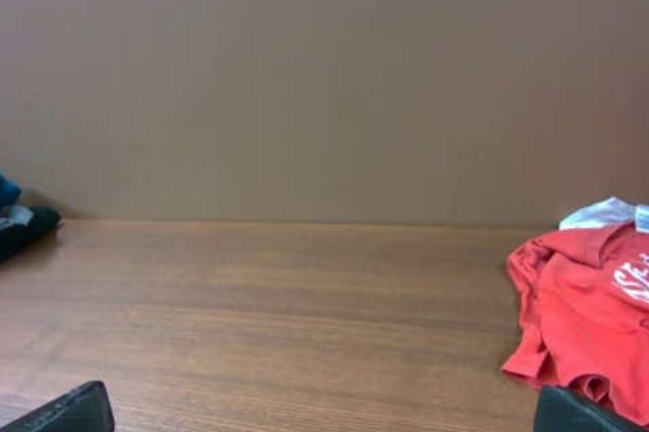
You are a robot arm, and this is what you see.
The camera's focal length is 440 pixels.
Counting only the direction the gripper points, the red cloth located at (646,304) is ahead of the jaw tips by 0.26 m.
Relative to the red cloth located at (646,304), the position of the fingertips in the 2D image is lower.
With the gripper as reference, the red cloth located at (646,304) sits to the right.
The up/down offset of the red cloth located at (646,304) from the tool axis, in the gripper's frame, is 0.14 m down.
